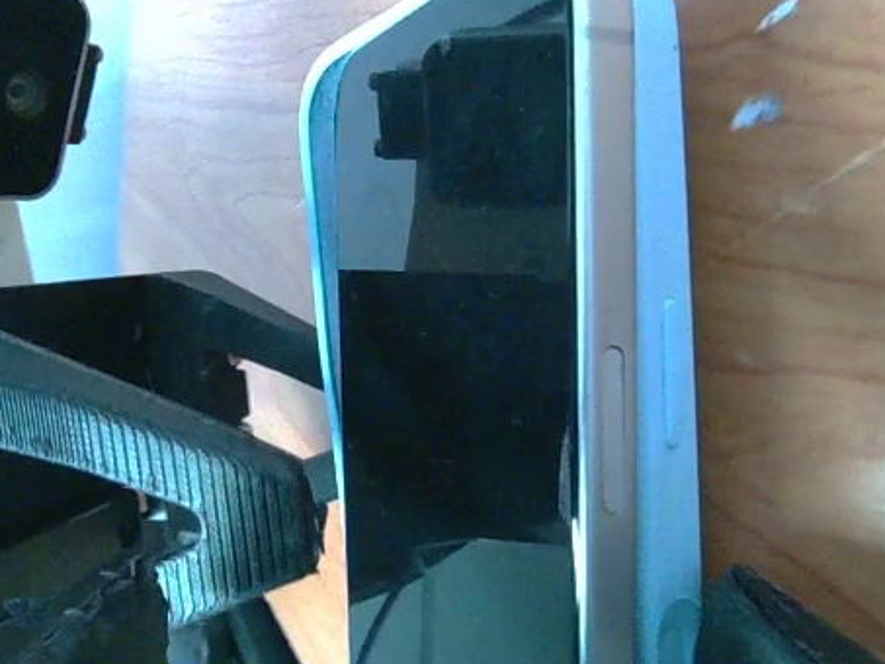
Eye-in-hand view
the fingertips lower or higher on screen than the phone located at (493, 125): Lower.
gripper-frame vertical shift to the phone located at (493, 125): 51 millimeters up.
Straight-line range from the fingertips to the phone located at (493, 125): 59 millimeters.
